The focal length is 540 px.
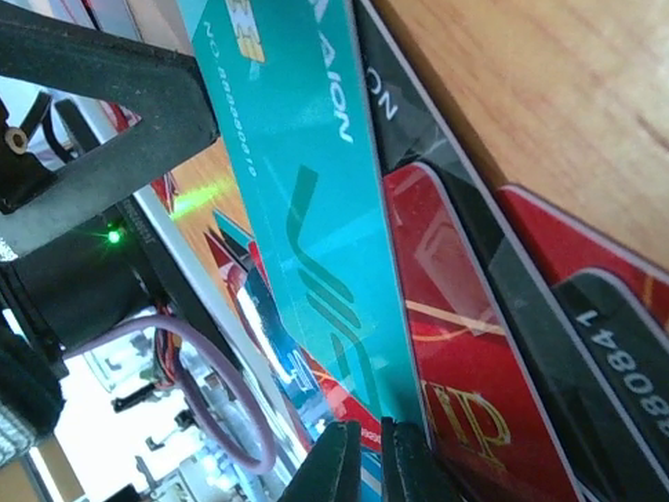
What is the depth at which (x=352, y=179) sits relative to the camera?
66mm

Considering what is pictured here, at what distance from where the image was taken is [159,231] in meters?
0.28

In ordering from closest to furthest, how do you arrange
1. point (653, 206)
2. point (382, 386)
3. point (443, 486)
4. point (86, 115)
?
point (653, 206), point (443, 486), point (382, 386), point (86, 115)

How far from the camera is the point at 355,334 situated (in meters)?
0.09

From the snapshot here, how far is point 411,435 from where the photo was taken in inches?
3.23

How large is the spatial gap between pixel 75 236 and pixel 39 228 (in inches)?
6.98

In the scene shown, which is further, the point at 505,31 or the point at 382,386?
the point at 382,386

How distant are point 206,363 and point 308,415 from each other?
0.554 feet

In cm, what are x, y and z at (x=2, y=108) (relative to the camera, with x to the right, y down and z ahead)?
(-7.8, -3.4, 13.2)

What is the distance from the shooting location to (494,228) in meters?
0.05

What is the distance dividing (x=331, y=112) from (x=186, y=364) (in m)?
0.29

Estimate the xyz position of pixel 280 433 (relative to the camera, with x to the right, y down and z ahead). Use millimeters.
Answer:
(-26, 90, 267)

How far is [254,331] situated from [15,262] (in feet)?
0.54

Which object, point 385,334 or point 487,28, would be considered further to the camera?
point 385,334

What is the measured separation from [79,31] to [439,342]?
0.282 feet

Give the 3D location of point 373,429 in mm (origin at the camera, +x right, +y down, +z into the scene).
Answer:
(8, 37, 112)

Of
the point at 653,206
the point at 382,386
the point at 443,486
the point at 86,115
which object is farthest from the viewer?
the point at 86,115

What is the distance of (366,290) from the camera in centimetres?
7.9

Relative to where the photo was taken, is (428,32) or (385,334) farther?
(385,334)

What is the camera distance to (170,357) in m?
0.32

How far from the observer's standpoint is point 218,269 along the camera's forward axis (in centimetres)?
19.8

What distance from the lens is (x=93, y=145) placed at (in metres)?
0.32

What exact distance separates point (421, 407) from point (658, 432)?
42 millimetres
